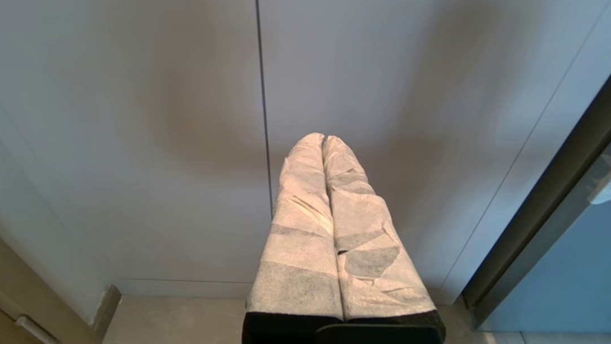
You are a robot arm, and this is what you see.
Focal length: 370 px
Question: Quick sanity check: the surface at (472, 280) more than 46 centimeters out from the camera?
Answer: yep

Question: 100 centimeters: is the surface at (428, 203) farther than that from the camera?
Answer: nope

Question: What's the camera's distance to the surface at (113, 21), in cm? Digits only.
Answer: 48.4

